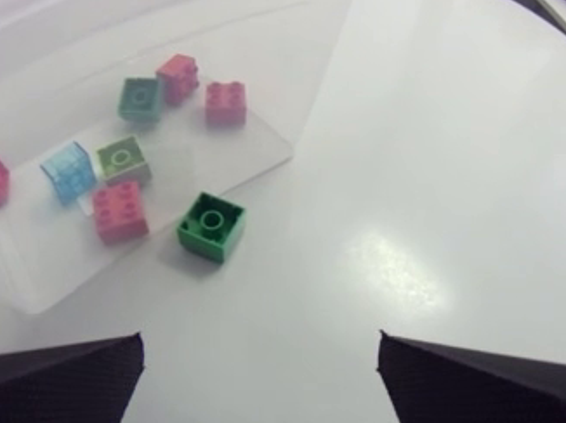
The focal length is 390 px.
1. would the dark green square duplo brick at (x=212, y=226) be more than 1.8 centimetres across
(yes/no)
Yes.
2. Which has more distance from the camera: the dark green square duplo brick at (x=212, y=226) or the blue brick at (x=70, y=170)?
The dark green square duplo brick.
